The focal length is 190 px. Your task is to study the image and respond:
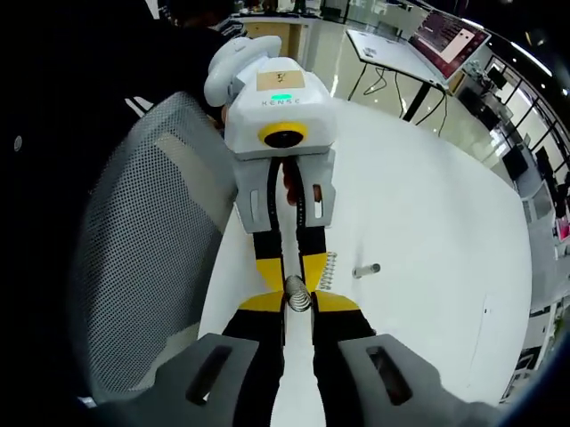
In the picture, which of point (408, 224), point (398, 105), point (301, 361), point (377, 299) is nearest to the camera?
point (301, 361)

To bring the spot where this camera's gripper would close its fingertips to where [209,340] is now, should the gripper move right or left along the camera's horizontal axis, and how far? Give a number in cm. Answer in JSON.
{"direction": "left", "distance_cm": 3.4}

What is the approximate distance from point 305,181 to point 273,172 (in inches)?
1.05

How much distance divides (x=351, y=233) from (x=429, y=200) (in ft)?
0.674

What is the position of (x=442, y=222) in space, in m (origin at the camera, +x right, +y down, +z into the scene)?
(0.305, 0.023, 0.294)

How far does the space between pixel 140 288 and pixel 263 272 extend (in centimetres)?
16.1

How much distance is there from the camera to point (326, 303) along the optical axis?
0.299ft

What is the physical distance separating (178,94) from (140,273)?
212 mm

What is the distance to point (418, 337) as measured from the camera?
20.4 centimetres

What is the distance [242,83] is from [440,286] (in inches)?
15.44

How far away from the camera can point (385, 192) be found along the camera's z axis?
1.019 feet

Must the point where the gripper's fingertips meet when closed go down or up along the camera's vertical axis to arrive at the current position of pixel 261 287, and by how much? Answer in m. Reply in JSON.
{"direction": "down", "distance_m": 0.040}

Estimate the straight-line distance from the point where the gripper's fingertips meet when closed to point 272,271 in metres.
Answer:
0.033

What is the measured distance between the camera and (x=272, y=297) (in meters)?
0.103

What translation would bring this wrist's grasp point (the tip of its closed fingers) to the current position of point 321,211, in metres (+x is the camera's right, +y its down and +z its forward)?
(0.019, -0.062, 0.024)

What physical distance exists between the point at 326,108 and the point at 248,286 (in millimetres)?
227

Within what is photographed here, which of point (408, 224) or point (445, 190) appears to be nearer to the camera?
point (408, 224)

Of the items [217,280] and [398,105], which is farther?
[398,105]

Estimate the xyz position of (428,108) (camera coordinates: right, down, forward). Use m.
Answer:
(1.926, -1.462, 1.830)

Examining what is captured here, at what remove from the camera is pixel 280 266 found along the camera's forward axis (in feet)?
0.489

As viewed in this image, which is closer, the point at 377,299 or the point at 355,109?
the point at 377,299

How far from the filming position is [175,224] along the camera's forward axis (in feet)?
0.682

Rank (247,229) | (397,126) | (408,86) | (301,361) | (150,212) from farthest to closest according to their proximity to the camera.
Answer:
1. (408,86)
2. (397,126)
3. (301,361)
4. (150,212)
5. (247,229)

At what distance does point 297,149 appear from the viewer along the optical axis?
0.418ft

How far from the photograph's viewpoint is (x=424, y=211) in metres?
0.301

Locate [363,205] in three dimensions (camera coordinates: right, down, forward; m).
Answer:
(0.118, -0.010, 0.296)

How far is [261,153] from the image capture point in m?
0.129
